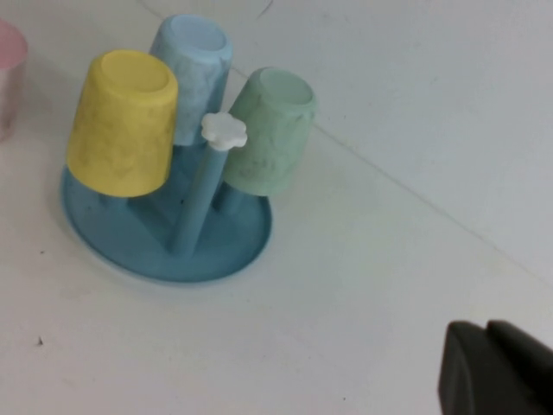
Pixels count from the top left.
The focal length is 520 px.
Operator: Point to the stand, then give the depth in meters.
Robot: [216, 252], 0.460 metres
